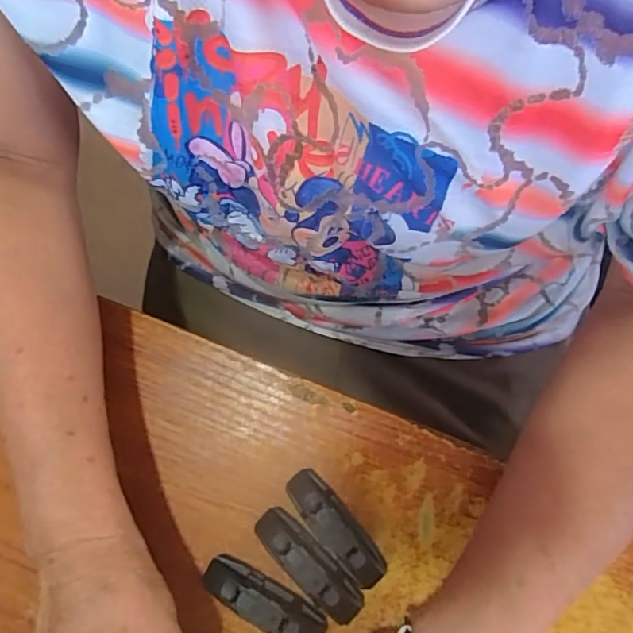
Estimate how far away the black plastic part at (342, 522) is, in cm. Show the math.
Endpoints: (294, 474), (378, 582)
Physical size ≈ 7.9 cm
Apparent size = √((378 − 294)² + (582 − 474)²) = 137 px
Focal length ≈ 530 px
Distance = focal length × physical size ÷ apparent size = 530 × 7.9 ÷ 137 = 30.6 cm
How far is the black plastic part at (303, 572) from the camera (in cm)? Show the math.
Endpoints: (261, 516), (357, 614)
Physical size ≈ 7.8 cm
Apparent size = √((357 − 261)² + (614 − 516)²) = 137 px
Distance = focal length × physical size ÷ apparent size = 530 × 7.8 ÷ 137 = 30.2 cm
